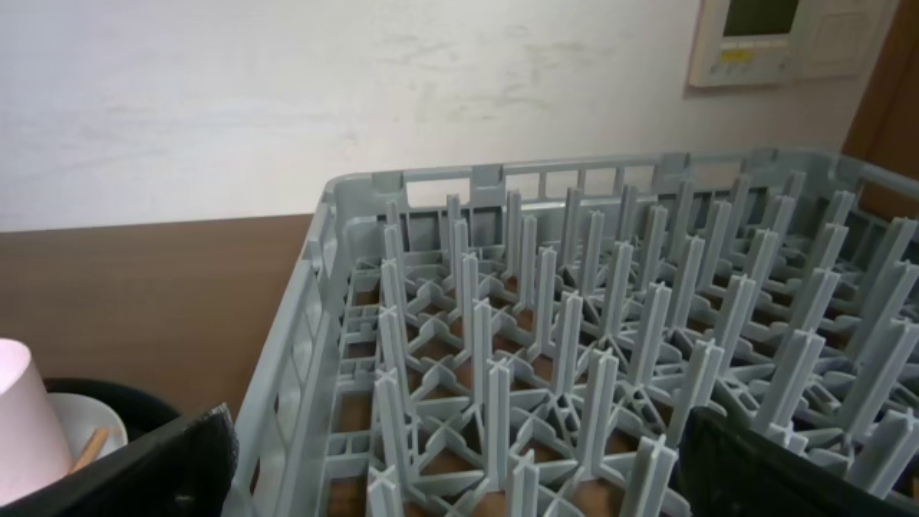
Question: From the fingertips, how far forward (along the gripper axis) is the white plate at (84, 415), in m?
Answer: The white plate at (84, 415) is 0.156 m ahead.

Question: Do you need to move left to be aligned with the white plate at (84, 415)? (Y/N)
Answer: Y

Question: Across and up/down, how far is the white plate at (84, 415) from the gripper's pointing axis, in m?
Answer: Move 0.242 m left and 0.147 m down.

